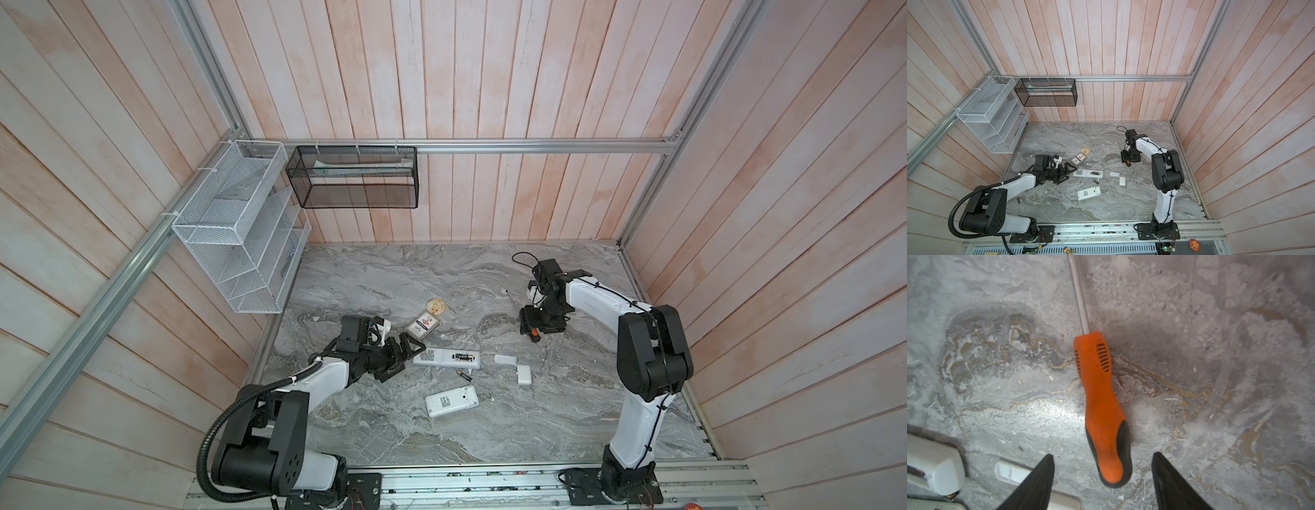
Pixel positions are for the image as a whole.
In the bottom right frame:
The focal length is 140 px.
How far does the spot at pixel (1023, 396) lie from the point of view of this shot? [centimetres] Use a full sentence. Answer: The camera sees the spot at pixel (1023, 396) at a depth of 12.2 cm.
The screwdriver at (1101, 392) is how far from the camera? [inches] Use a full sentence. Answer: The camera is separated from the screwdriver at (1101, 392) by 3.5 in.
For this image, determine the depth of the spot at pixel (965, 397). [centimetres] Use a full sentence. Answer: Looking through the camera, the spot at pixel (965, 397) is about 13.2 cm away.
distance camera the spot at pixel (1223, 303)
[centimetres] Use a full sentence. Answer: The spot at pixel (1223, 303) has a depth from the camera of 8.2 cm.
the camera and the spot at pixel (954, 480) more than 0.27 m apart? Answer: no
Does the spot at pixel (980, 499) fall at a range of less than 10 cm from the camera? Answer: no
